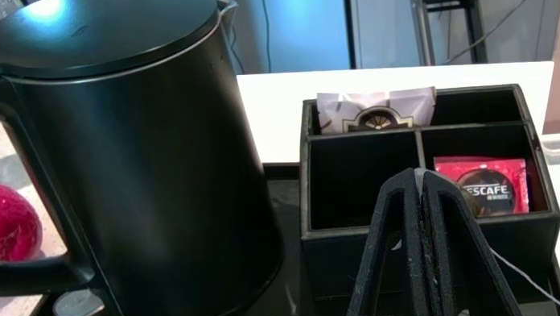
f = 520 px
Q: Taking the surface at (552, 267) as the reference, how far behind it is the black compartment box @ (357, 186) in depth? In mm, please. Leave out the unit.
A: 74
Q: Taking the surface at (109, 130) as the reference, how far behind it is the surface at (111, 263) in depth? In mm, please. Leave out the unit.
A: 52
Q: Taking the surface at (553, 261) as the reference, how far behind it is the surface at (487, 118) in depth? In mm, please. Leave out the unit.
A: 68
Q: Along the viewing direction, how far away is the surface at (106, 19)? In mm, please. Leave out the unit.
A: 307
